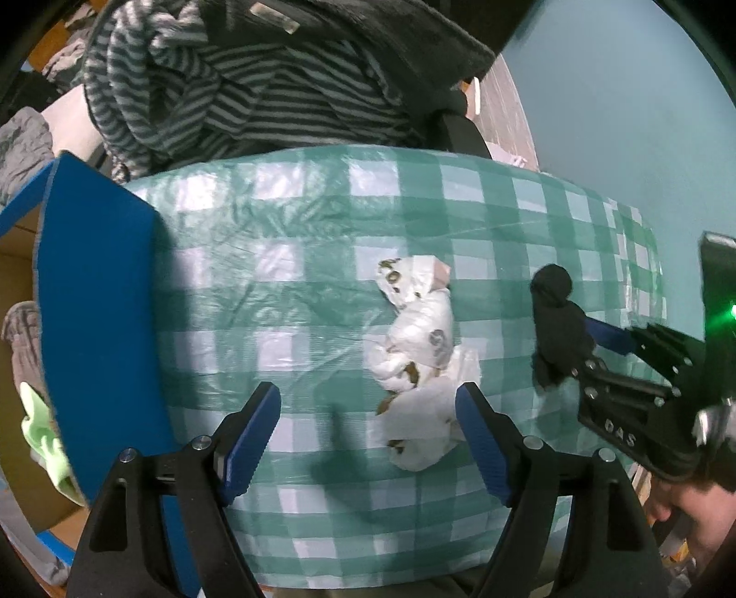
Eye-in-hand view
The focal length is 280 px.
what depth is the spot at pixel x=319, y=194 at -> About 7.3 in
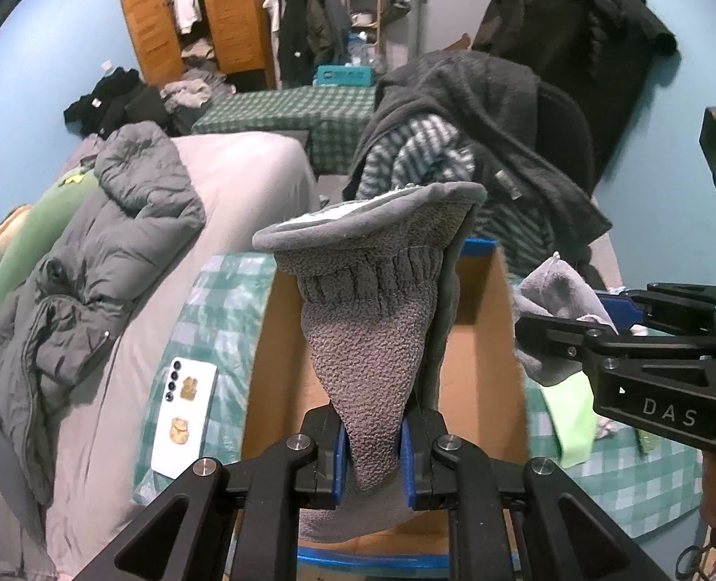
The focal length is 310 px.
what depth is the spot at pixel x=325, y=61 at -> About 62.1 in
